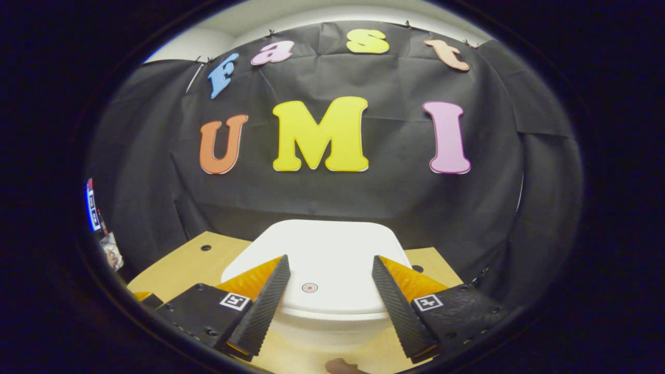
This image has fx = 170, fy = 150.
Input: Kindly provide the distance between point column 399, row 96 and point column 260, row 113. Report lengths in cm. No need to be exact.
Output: around 54 cm
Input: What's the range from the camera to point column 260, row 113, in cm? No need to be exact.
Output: around 56 cm
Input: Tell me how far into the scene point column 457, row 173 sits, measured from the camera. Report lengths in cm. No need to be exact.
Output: around 46 cm
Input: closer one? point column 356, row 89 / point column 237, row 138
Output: point column 356, row 89
